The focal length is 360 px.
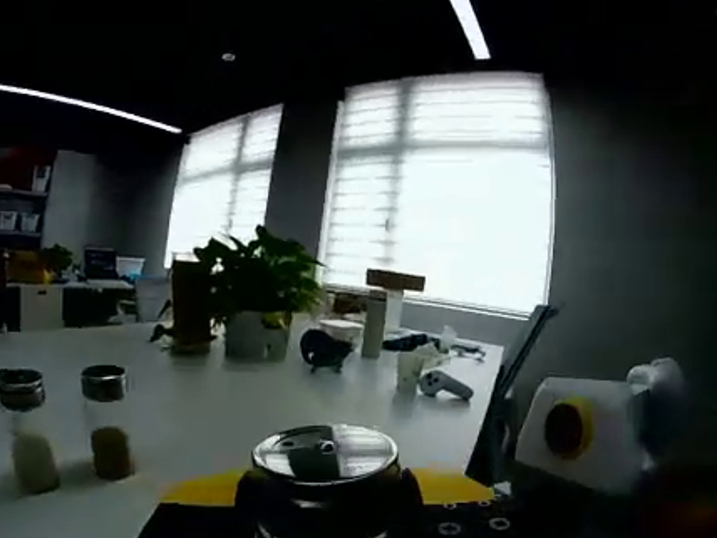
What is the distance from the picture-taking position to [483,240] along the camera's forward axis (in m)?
2.226

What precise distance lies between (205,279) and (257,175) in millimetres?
2488

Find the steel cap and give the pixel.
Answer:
[324, 455]

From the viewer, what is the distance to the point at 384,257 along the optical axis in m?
2.557

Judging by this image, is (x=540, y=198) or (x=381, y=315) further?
(x=540, y=198)

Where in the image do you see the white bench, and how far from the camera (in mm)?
(170, 404), 503 mm

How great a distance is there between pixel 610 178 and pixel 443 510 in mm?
2366

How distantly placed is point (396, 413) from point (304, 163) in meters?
2.617

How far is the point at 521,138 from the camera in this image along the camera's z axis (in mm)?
2118

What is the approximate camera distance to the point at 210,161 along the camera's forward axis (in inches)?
142.83

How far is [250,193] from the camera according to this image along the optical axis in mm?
3263

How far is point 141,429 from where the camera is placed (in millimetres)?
392

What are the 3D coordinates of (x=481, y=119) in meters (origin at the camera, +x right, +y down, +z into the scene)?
(0.887, -1.087, 2.266)

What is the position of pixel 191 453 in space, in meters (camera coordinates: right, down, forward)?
(-0.213, 0.232, 0.369)

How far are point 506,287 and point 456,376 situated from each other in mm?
1343

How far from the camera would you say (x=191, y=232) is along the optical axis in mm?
3663

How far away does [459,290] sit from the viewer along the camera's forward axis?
2.279 meters

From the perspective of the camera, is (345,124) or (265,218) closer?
(345,124)

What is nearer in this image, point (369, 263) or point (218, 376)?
point (218, 376)
